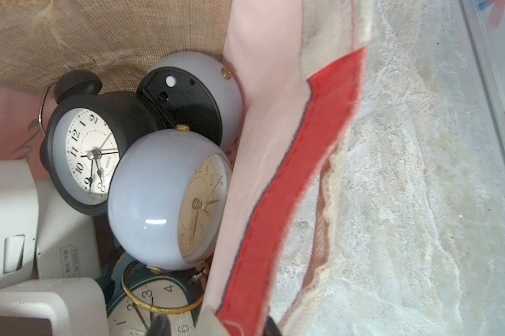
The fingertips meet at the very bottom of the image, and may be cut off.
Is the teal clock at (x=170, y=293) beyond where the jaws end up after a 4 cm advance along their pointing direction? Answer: Yes.
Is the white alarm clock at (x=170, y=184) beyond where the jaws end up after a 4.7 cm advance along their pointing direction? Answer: Yes.
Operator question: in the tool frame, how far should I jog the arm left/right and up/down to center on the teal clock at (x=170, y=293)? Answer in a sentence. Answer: To center the teal clock at (x=170, y=293) on the tool axis, the gripper moves 3.8 cm left and 8.6 cm down.
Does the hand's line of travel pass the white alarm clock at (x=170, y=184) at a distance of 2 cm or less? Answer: No.
